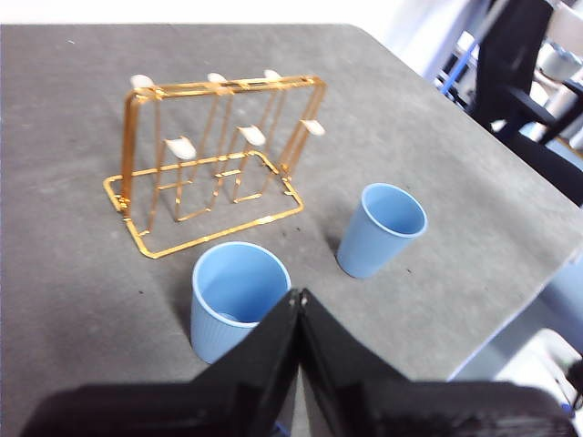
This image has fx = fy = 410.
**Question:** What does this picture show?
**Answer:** A robot's wrist camera looks down past dark gripper fingers at a grey table with two blue cups and a gold wire rack.

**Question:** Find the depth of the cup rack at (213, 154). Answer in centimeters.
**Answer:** I'd say 60.1 centimetres.

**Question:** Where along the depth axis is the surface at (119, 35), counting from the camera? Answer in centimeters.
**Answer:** I'd estimate 71.1 centimetres.

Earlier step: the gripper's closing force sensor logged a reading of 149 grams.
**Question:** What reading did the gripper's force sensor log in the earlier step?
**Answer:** 149 grams

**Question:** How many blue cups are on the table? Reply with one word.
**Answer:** Two

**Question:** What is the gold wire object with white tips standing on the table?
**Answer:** A cup rack

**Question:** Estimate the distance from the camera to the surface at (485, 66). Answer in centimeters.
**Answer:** 144.1 centimetres or so.

